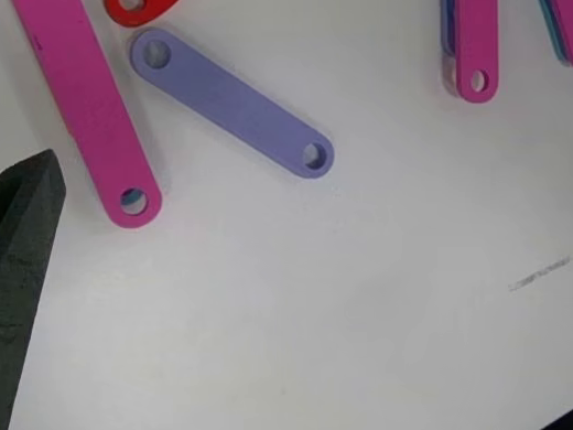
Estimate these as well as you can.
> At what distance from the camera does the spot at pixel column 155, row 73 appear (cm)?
24.9cm
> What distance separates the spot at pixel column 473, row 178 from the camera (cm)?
31.4cm
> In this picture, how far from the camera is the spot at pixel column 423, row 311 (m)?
0.311m
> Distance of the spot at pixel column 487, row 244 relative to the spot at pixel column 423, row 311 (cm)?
4.3cm
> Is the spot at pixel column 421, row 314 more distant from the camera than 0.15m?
yes
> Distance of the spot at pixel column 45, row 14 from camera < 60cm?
yes
